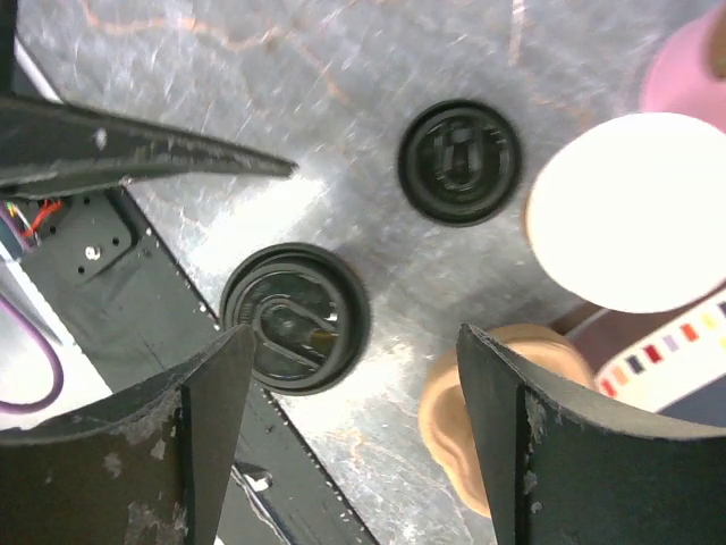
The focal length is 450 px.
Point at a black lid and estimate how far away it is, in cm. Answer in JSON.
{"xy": [459, 156], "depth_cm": 30.3}
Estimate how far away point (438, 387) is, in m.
0.264
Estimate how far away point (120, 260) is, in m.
0.362
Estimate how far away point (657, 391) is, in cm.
31.8
